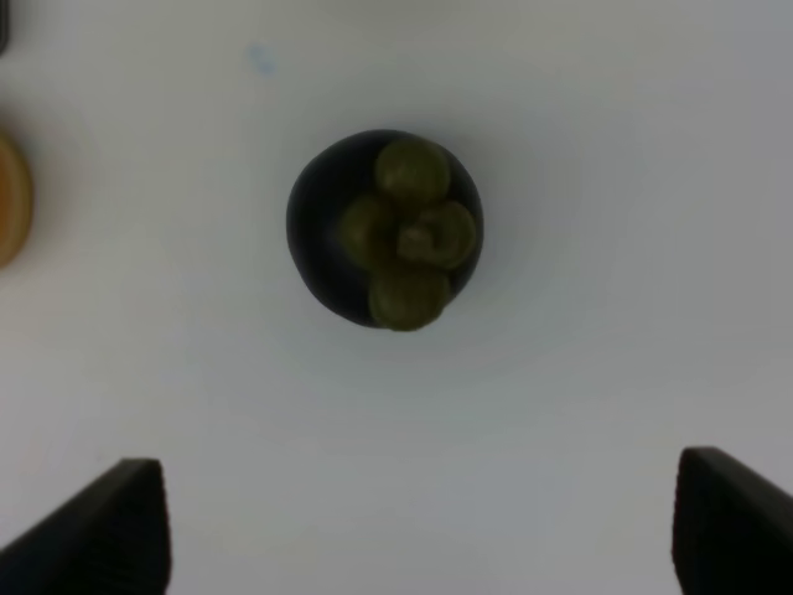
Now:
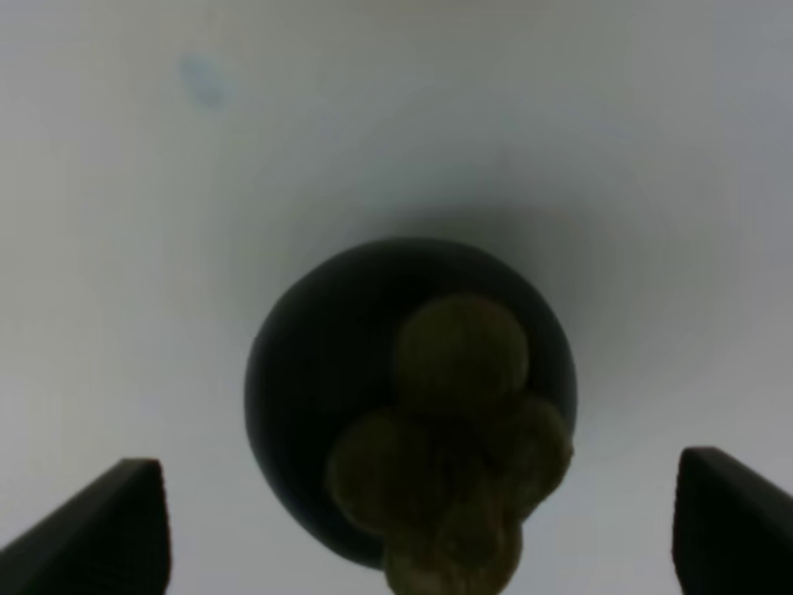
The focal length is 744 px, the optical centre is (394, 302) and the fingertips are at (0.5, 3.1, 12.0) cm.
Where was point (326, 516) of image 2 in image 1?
[328, 270]
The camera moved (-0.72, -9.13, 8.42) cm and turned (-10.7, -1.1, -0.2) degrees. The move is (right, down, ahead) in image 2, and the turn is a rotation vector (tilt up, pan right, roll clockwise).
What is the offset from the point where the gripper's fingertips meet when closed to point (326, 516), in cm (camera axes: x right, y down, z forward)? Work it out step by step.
Match in image 1: (328, 270)
Lens distortion: small
Without the rotation = (328, 270) rotated by (10.7, 1.1, 0.2) degrees = (341, 128)
Shift in y = 128 − 516 = -388 px
Pixels from centre = 128 − 302 = -174 px
Depth = (focal length × move down − pixels from centre × move ahead) ÷ shift = (744 × (-9.13) − (-174) × 8.42) ÷ (-388) = (-6792.72 − (-1465.08)) ÷ (-388) = -5327.64 ÷ (-388) = 13.7 cm
Right of the camera = (x − centre x) × depth ÷ focal length = (326 − 394) × 13.7 ÷ 744 = -1.3 cm
Down from the camera = (y − centre y) × depth ÷ focal length = (516 − 302) × 13.7 ÷ 744 = 3.9 cm
Offset = (right, down, depth) − fingertips = (-1.3, 3.9, 13.7) − (0.5, 3.1, 12.0) = (-1.8, 0.8, 1.7) cm
Between the fingers? maybe
